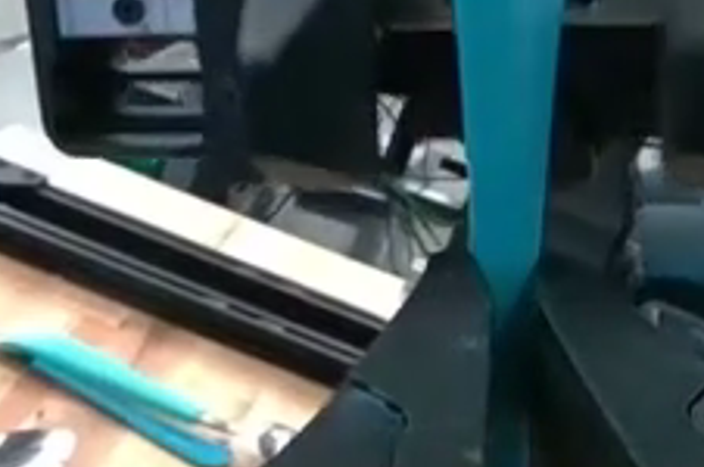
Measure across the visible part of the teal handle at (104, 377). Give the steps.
Physical span ≈ 10.1 cm
Edge pixels: (14, 336), (195, 420)
Apparent span = √((195 - 14)² + (420 - 336)²) = 200 px
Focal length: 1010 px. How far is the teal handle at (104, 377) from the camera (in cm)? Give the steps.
Depth = focal length × physical span / apparent span = 1010 × 10.1 / 200 = 51.0 cm
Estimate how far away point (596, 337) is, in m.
0.083
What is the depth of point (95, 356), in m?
0.518
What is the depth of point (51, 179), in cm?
69.0
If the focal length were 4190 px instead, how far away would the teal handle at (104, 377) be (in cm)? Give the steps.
Depth = focal length × physical span / apparent span = 4190 × 10.1 / 200 = 211.6 cm
